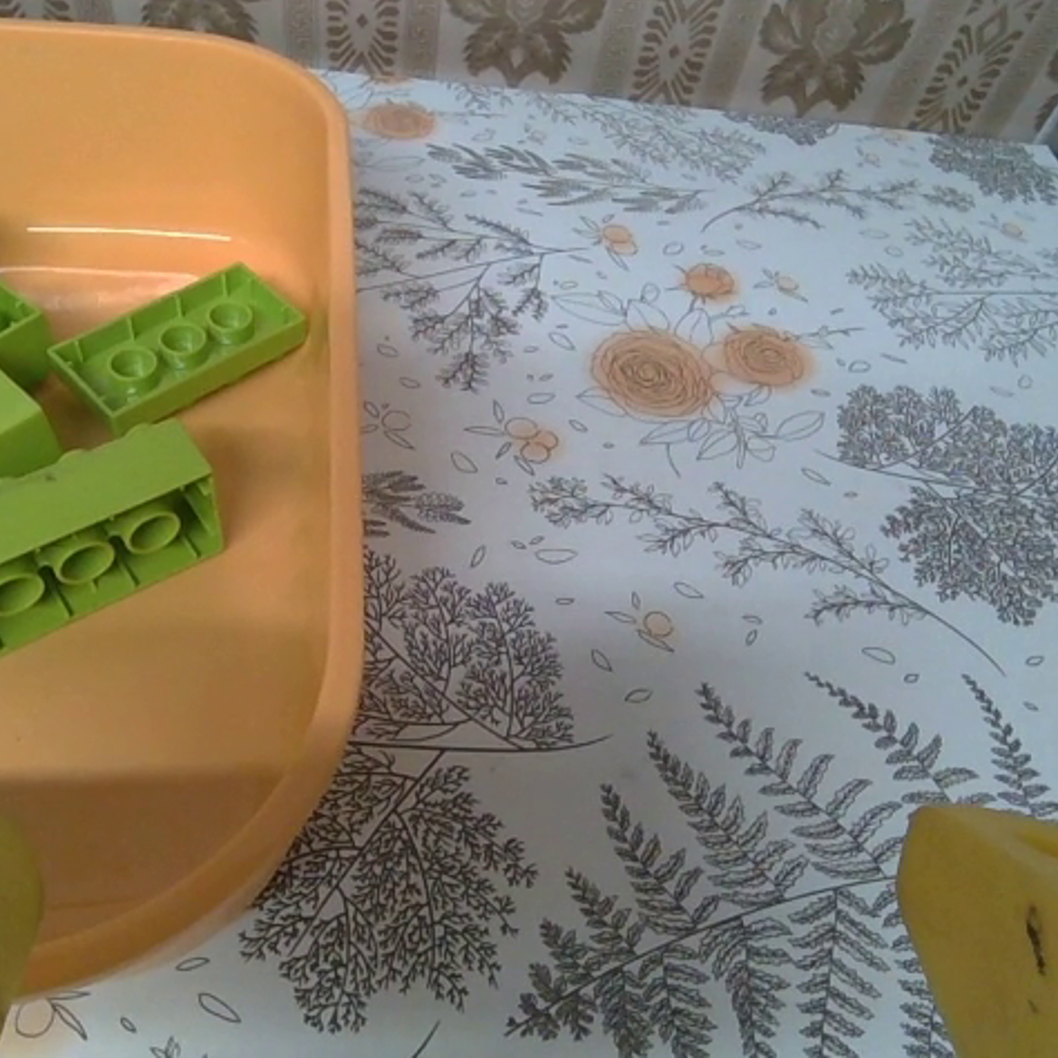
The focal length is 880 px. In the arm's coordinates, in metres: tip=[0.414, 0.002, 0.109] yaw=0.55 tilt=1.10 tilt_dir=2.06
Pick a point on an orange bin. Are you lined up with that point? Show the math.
Orange bin: pixel (74, 724)
Spot straight below the gripper: (418, 1006)
Offset right in the picture ≈ -0.076 m
Offset up in the picture ≈ 0.054 m
Picture right, in the arm's axes = (cos(yaw), sin(yaw)) = (cos(0.55), sin(0.55)) = (0.853, 0.523)
Picture up, in the arm's axes = (-sin(yaw), cos(yaw)) = (-0.523, 0.853)
Move = offset right × picture right + offset up × picture up = -0.076 × (0.853, 0.523) + 0.054 × (-0.523, 0.853) = (-0.093, 0.006) m
New position = tip + move = (0.414, 0.002) + (-0.093, 0.006) = (0.321, 0.008) m
Length of the move = √((-0.093)² + 0.006²) = 0.093 m
Lined up (within 0.02 m)? 0.093 ≥ 0.02, so no
